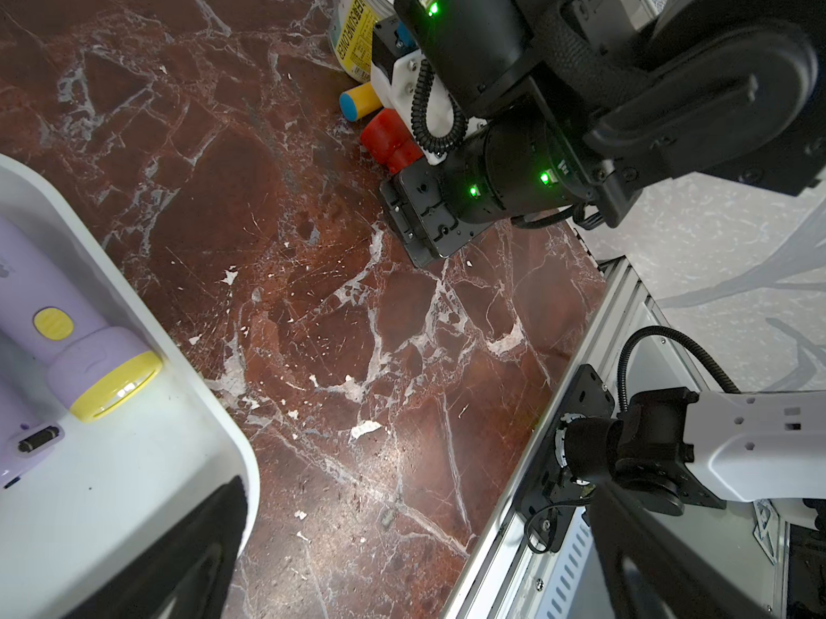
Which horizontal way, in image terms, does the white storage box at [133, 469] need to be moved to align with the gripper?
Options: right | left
right
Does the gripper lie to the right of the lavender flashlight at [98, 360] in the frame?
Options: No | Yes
Yes
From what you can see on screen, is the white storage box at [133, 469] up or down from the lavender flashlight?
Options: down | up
down
